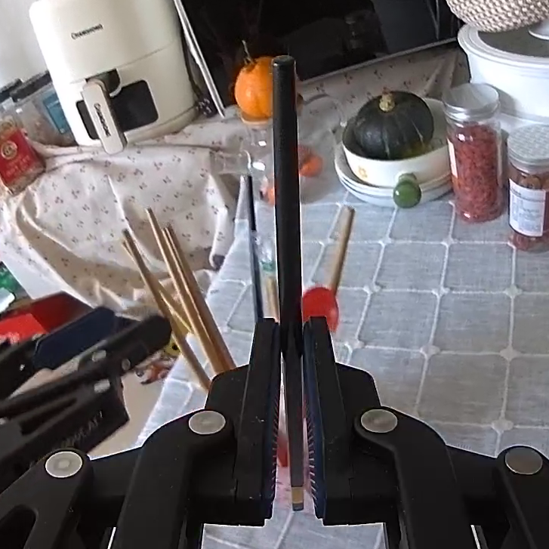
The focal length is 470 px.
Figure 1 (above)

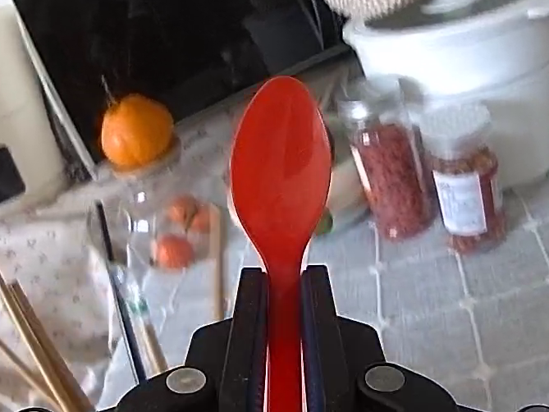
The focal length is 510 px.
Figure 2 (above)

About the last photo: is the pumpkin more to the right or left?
left
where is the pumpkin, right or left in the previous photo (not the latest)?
right
